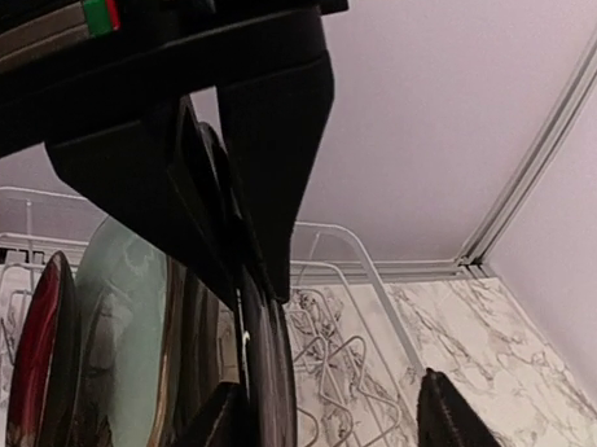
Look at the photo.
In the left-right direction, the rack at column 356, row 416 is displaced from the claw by 3 centimetres to the right.
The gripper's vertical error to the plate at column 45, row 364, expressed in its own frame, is 5 centimetres down.
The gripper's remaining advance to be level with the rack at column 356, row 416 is 17 centimetres.
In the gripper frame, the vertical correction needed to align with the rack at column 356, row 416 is 26 centimetres down.
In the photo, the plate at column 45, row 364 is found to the left of the gripper.
